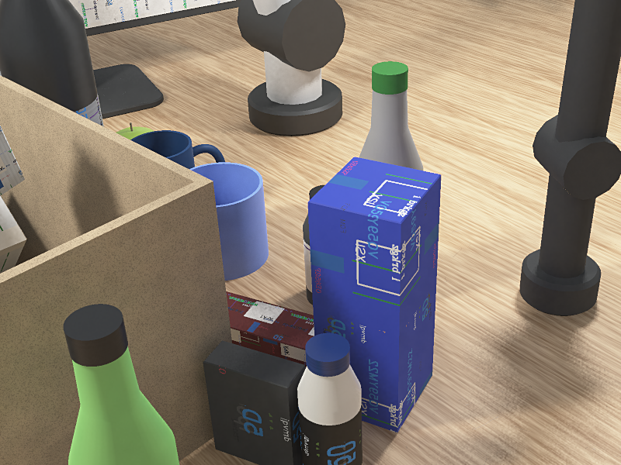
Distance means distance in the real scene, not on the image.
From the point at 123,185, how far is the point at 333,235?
0.563 feet

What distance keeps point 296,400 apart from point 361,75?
0.78 metres

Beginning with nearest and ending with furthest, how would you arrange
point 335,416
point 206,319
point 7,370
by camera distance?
point 7,370 < point 335,416 < point 206,319

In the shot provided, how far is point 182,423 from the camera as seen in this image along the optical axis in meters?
0.65

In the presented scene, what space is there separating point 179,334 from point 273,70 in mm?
583

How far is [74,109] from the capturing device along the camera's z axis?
2.781 ft

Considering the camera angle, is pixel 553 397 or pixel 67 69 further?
pixel 67 69

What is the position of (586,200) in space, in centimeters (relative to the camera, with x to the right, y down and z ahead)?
(23.7, -2.8, 74.1)

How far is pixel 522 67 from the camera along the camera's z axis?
51.09 inches

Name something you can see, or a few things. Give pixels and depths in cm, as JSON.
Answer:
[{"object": "box", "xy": [254, 404], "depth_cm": 62.1}, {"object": "bottle", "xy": [330, 404], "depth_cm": 57.8}]

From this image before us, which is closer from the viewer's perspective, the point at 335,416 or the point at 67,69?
the point at 335,416

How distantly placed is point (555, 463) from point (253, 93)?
689mm

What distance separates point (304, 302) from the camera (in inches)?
32.55

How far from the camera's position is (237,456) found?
662mm

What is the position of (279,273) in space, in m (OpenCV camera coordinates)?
(-0.032, 0.041, 0.870)

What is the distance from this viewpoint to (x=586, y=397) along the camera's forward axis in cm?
70.3

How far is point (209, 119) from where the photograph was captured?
1188 mm

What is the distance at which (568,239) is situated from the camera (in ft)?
2.50
